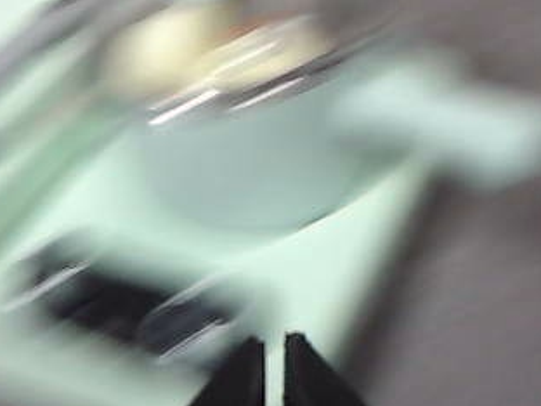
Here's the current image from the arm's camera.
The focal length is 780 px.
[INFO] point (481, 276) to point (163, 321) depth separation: 5.9 centimetres
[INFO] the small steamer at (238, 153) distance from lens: 34.4 centimetres
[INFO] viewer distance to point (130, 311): 36.4 centimetres
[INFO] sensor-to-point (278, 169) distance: 35.4 centimetres
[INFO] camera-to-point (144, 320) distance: 35.8 centimetres
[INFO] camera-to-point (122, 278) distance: 37.9 centimetres
